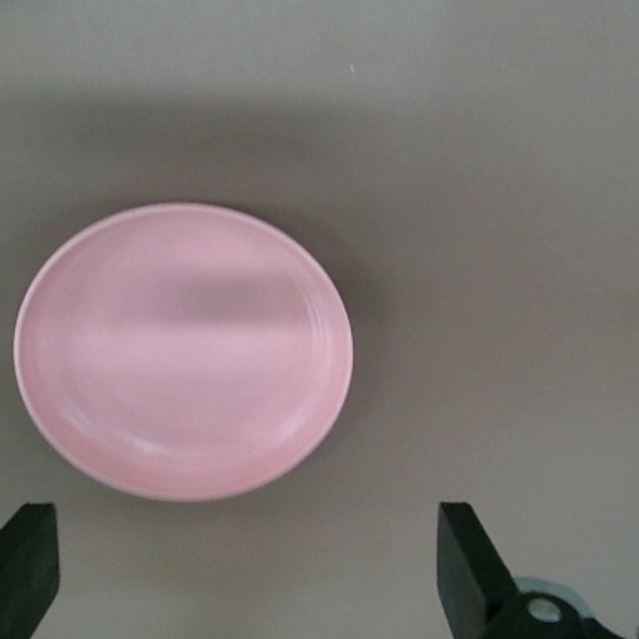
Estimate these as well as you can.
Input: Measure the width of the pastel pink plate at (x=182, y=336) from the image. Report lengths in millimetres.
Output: 196 mm or so.
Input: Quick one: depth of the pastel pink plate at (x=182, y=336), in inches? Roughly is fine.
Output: Looks like 16 in.
